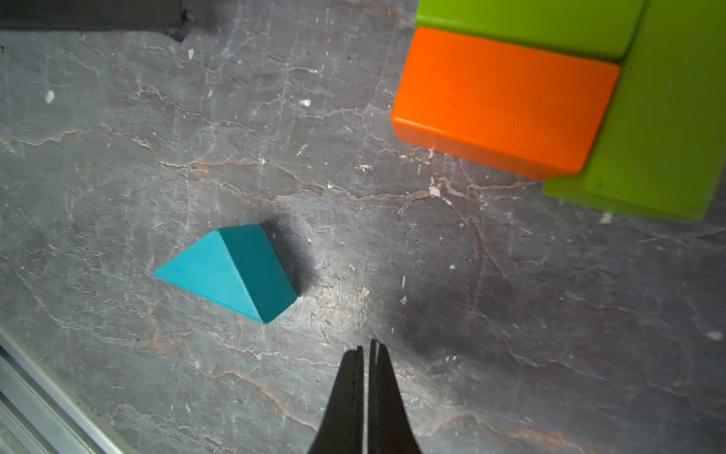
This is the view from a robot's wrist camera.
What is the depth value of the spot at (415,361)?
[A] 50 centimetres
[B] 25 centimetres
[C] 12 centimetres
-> [C]
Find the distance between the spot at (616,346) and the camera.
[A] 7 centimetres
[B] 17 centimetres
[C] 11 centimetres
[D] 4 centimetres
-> [C]
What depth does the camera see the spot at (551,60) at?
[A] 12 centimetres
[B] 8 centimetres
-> [B]
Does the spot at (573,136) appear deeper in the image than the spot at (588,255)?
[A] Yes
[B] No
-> [B]
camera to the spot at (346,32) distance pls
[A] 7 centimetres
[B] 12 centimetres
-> [B]
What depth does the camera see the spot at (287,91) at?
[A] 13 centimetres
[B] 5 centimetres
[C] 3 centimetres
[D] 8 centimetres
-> [A]
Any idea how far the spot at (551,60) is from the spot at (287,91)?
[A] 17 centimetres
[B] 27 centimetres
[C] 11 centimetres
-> [C]
